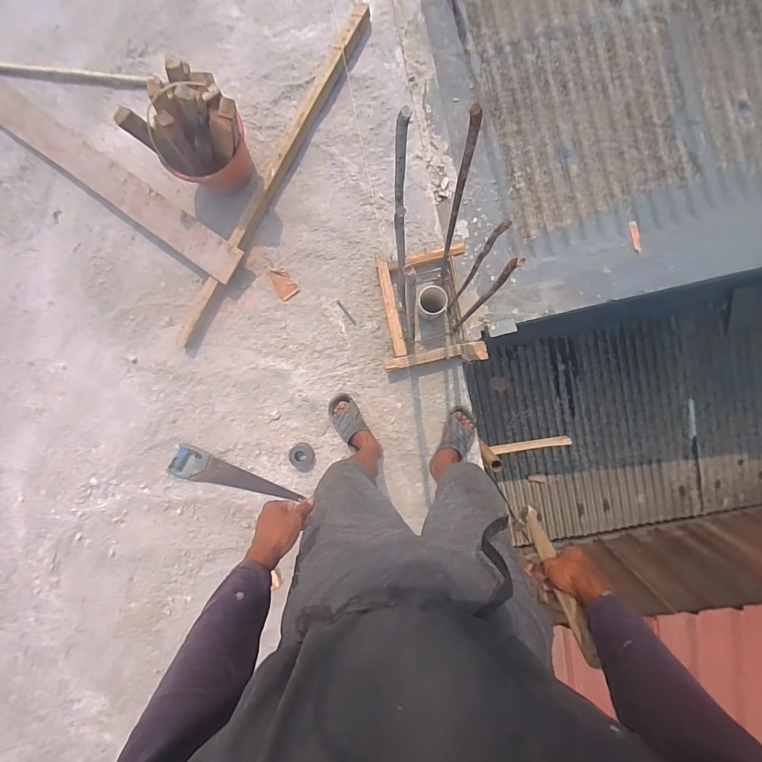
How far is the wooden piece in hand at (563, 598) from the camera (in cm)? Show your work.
Endpoints: (526, 507), (597, 669)
Physical size: about 31.7 cm
Size in the image = sqrt((597 - 526)^2 + (669 - 507)^2) = 177 px
Focal length: about 380 px
Distance from the camera = focal length * physical size / size in the image = 380 * 31.7 / 177 = 68.1 cm
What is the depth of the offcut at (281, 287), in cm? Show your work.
Endpoints: (269, 269), (291, 298)
Physical size: about 13.5 cm
Size in the image = sqrt((291 - 269)^2 + (298 - 269)^2) = 36 px
Distance from the camera = focal length * physical size / size in the image = 380 * 13.5 / 36 = 142.5 cm
